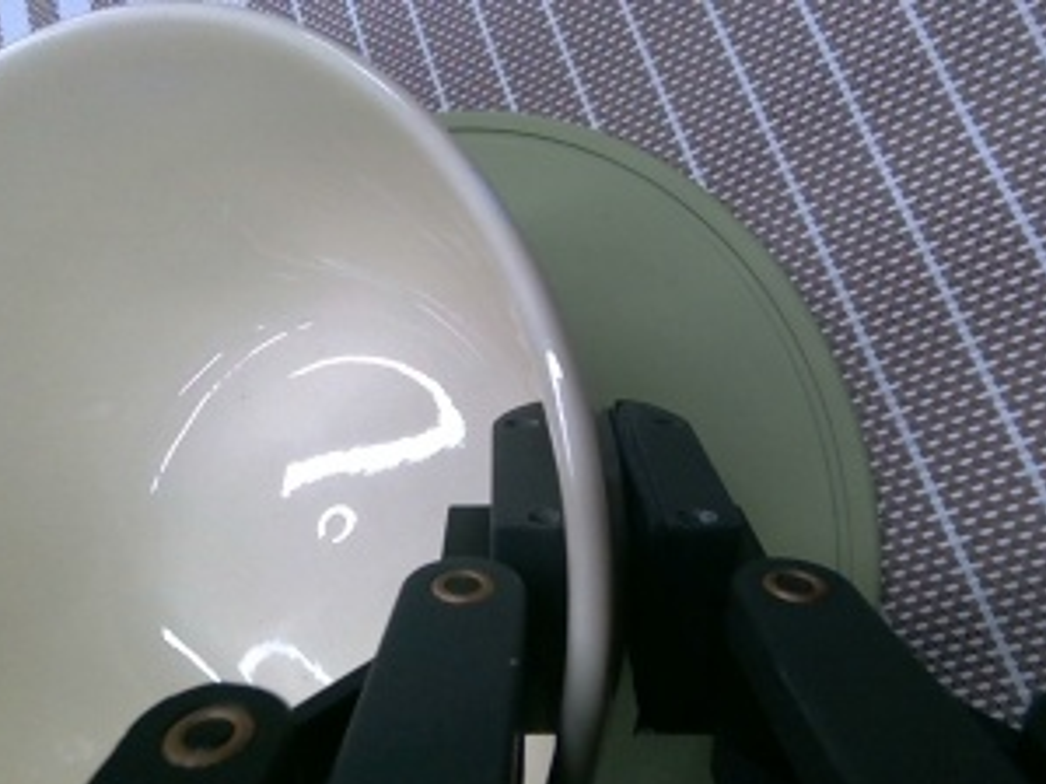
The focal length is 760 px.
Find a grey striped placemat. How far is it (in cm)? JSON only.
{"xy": [984, 159], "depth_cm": 11.3}
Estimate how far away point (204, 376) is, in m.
0.168
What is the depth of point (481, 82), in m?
0.149
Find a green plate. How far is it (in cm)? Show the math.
Position in the image: (690, 330)
Endpoints: (469, 114), (877, 522)
Apparent span = sqrt((877 - 469)^2 + (522 - 114)^2) = 577 px
Real span ≈ 10.1 cm
Depth = focal length * real span / apparent span = 760 * 10.1 / 577 = 13.3 cm
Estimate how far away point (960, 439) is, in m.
0.110
